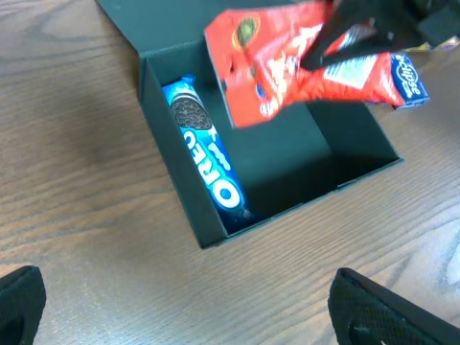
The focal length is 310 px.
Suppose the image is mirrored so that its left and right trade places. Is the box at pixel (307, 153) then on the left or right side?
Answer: Left
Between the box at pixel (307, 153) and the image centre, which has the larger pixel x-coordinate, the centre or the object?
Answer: The object
